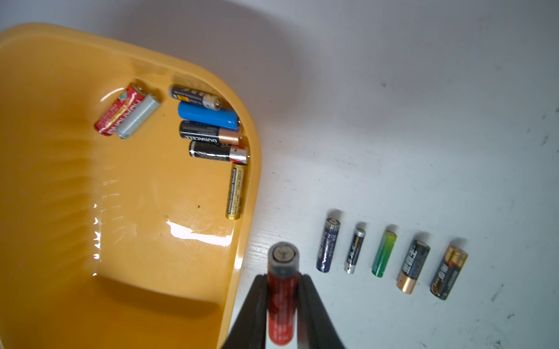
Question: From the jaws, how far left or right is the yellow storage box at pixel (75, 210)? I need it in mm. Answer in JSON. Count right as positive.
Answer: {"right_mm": -178}

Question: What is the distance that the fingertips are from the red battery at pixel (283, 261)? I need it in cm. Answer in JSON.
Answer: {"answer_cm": 2.1}

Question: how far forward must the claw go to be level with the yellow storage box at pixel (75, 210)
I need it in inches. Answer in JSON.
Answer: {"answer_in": 2.9}

